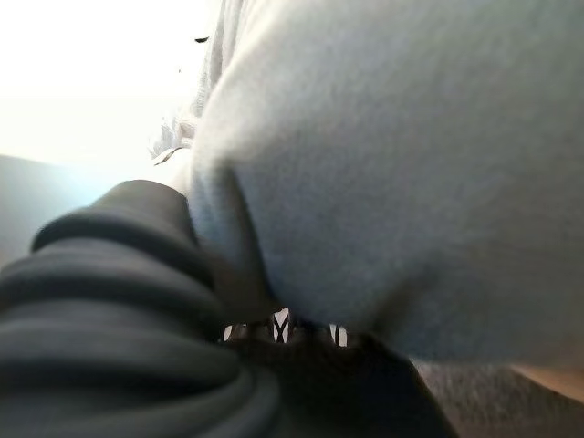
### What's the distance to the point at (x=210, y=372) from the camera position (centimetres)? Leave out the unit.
5.0

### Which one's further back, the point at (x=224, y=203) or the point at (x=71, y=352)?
point at (x=224, y=203)

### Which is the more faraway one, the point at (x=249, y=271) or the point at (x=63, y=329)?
point at (x=249, y=271)

